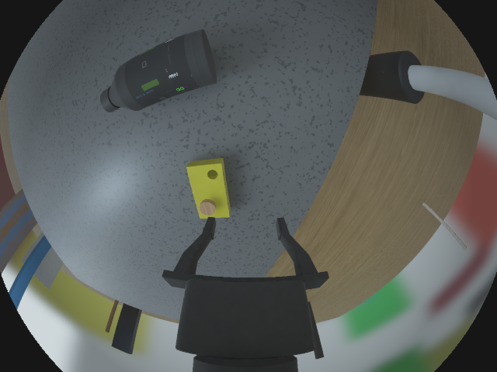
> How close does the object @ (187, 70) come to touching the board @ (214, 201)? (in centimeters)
8.1
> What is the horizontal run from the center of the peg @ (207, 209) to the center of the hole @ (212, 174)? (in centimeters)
4.6
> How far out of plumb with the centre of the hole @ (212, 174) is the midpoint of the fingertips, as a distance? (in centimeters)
4.0
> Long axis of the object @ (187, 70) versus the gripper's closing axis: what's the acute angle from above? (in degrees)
11
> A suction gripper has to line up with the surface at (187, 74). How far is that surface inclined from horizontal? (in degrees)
39
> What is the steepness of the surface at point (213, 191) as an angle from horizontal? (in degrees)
0
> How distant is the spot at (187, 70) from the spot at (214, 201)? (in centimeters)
15.5
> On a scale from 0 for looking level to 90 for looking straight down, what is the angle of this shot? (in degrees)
60
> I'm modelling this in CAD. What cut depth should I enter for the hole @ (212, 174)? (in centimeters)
0.9
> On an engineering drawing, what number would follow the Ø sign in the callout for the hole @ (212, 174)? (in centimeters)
1.3
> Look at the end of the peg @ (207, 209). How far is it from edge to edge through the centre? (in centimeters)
2.1
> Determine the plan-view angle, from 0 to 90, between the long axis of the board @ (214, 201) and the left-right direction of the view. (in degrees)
86
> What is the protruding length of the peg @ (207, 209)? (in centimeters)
0.7
